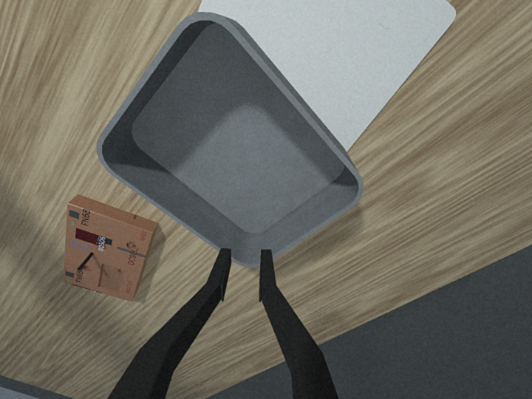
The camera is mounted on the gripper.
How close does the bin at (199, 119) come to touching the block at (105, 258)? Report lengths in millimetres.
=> 88
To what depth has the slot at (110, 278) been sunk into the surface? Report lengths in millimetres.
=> 4
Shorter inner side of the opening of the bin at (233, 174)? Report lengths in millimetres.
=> 185
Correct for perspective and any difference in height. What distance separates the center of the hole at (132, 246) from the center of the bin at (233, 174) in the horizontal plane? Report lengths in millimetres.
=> 234
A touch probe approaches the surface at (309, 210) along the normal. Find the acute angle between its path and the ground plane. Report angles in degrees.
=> 0
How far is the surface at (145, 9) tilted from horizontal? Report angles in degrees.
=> 0
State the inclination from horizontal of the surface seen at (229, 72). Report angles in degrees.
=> 0
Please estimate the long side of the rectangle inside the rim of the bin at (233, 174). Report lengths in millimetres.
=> 230
